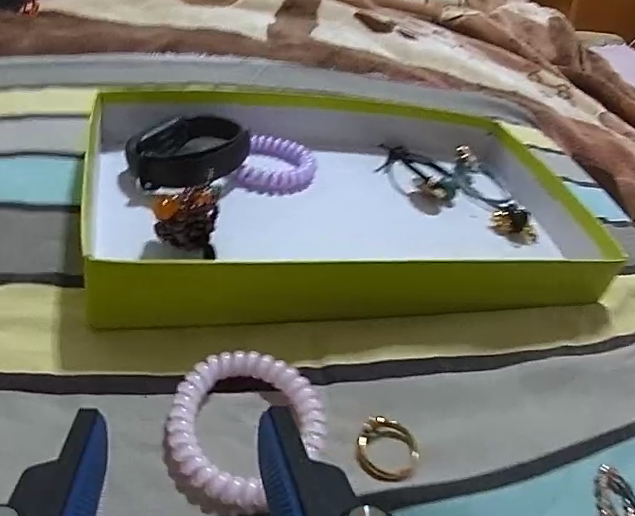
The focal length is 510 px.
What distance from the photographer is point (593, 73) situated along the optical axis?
1207mm

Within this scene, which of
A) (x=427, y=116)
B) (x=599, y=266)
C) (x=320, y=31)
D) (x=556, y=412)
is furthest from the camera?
(x=320, y=31)

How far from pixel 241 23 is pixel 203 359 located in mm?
688

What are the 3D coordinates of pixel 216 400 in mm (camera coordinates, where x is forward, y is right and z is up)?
(162, -33, -48)

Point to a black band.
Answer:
(188, 147)

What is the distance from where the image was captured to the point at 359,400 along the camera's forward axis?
177mm

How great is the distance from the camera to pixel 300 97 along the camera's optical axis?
0.989 feet

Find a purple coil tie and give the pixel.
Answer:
[280,164]

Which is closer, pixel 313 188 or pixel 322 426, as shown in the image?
pixel 322 426

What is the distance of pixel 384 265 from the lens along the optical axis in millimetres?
188

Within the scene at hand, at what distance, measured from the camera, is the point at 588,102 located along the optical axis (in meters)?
0.915

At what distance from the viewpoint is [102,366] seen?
16.0 cm

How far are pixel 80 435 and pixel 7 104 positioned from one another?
11.24 inches

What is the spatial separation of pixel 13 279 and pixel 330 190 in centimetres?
16.9

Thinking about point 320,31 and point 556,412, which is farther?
point 320,31

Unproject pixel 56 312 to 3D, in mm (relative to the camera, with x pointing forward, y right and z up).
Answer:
(171, -96, -20)

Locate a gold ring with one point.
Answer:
[388, 447]

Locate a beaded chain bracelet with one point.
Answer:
(630,515)

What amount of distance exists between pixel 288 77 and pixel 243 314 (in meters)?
0.271

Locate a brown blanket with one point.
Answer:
(353,5)

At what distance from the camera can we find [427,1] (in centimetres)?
118.6

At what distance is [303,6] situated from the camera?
860 millimetres

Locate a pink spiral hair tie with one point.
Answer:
[217, 460]
